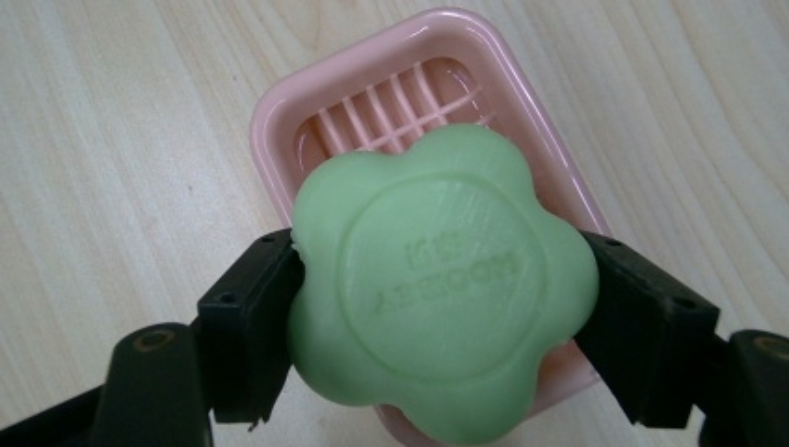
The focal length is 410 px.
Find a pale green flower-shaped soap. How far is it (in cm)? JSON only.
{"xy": [451, 287], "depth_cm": 7.0}
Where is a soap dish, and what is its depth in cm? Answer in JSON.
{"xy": [430, 75], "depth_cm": 13.1}
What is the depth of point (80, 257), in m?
0.151
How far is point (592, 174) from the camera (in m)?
0.154
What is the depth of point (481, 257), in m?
0.070
